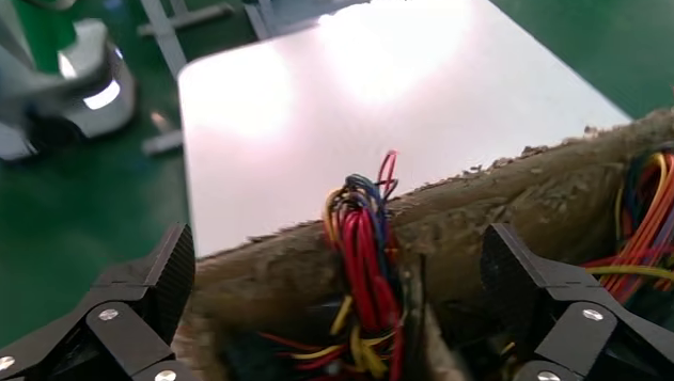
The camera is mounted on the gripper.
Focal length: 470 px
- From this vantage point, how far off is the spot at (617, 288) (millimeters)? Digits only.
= 215
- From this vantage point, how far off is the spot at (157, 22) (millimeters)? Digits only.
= 1301
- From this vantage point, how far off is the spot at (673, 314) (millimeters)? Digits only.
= 238
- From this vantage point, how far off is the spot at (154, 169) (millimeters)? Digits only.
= 1610
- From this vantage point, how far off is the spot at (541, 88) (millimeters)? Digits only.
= 671
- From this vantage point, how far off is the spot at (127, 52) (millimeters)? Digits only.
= 2238
